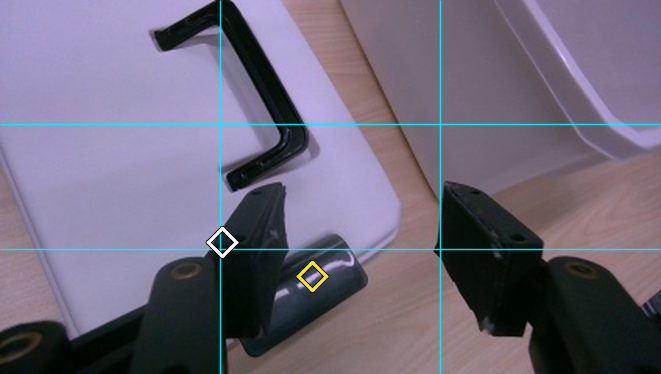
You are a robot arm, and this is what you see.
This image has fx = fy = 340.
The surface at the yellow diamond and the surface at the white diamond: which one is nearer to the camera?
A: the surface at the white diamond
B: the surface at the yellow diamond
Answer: A
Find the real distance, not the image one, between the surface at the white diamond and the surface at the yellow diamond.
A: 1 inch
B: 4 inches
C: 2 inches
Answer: B
